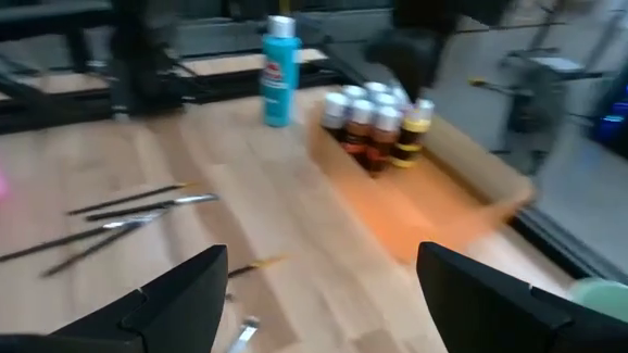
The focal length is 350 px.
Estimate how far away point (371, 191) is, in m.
0.402
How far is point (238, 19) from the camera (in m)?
3.364
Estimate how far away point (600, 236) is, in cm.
167.9
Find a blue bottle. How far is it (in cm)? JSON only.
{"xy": [280, 42], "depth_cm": 49.7}
